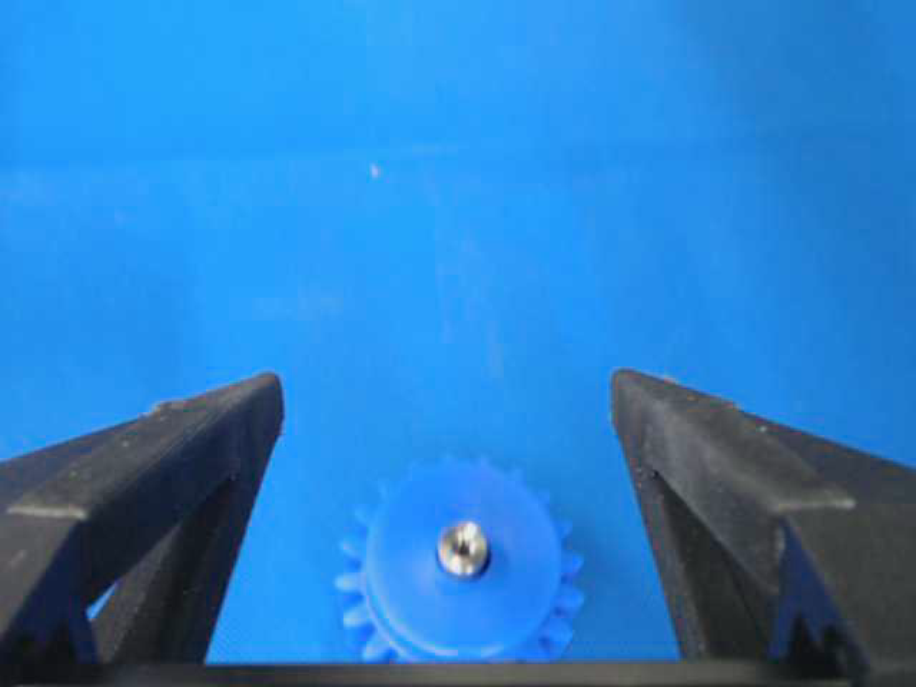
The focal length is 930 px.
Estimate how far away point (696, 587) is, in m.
0.125
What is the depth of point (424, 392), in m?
0.292
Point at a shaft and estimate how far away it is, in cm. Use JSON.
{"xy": [461, 547], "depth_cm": 22.4}
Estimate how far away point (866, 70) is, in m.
0.368
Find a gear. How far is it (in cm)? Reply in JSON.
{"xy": [428, 600], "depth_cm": 22.0}
